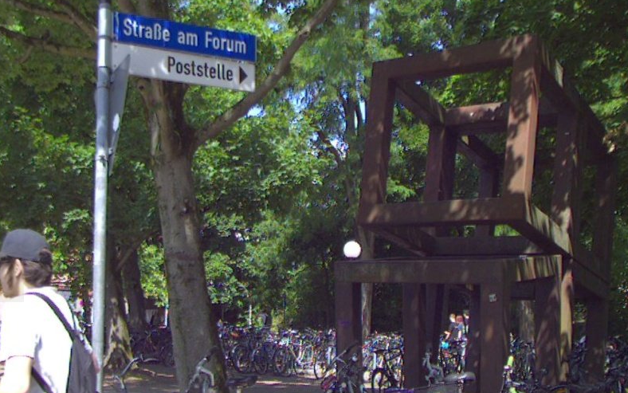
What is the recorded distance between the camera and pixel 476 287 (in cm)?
919

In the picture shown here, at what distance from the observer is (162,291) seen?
761cm

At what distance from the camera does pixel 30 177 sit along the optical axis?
1655 centimetres

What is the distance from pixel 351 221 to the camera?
34.9ft

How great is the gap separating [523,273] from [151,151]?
4928 millimetres

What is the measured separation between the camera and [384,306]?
133ft

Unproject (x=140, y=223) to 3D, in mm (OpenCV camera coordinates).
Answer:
(-3795, 557, 16965)

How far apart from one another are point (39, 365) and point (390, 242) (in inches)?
358

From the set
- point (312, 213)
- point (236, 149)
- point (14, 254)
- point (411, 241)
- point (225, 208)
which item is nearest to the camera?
point (411, 241)

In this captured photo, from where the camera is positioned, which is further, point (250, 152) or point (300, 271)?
point (300, 271)

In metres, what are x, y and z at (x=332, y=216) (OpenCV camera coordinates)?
(0.81, 0.92, 36.98)

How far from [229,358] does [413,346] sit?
30.4 ft

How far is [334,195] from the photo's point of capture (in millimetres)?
32712

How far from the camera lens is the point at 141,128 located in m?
7.57

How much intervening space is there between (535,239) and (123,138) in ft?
23.8

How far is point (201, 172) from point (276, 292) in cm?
2496

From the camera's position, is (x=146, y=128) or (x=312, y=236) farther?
(x=312, y=236)

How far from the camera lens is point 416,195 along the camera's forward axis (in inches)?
492

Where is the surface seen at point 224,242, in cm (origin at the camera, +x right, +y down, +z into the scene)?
(-552, 268, 4764)

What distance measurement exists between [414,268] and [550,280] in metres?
2.34

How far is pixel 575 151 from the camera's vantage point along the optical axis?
1194cm

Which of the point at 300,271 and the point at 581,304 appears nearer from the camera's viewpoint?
the point at 581,304

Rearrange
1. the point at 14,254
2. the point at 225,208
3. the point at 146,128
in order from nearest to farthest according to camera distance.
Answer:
the point at 146,128 → the point at 225,208 → the point at 14,254
